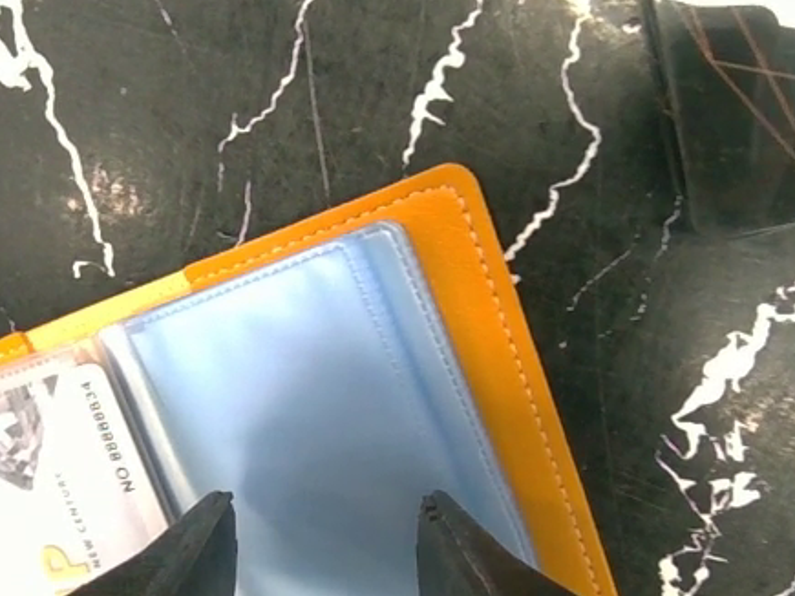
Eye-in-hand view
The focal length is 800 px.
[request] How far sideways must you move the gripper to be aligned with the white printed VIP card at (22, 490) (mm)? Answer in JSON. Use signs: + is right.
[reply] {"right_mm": -67}
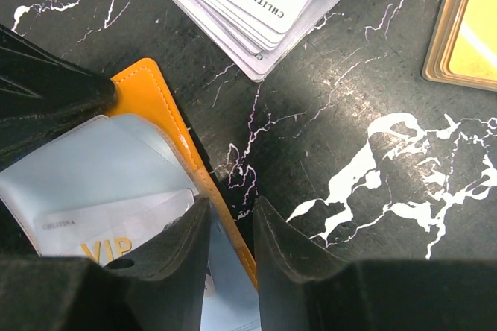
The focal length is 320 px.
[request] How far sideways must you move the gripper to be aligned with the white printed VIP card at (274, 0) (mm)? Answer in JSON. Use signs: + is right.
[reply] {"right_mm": 18}
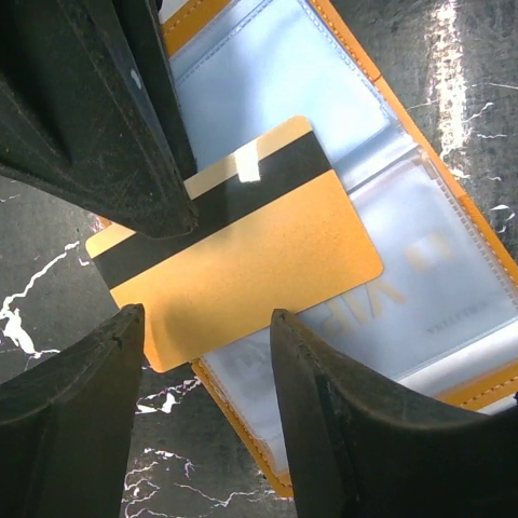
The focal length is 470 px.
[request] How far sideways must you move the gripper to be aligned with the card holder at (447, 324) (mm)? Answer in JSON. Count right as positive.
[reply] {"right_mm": 70}
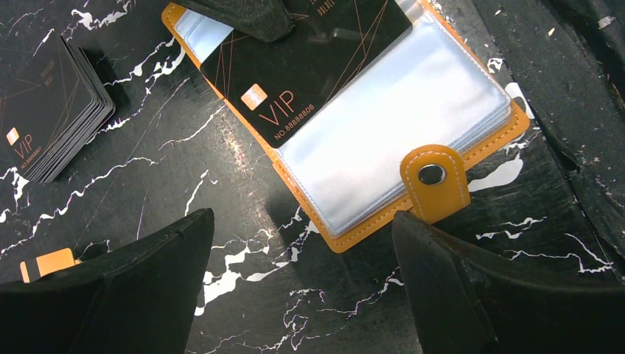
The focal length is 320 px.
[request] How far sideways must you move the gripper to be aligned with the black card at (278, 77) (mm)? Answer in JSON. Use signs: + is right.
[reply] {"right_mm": -11}
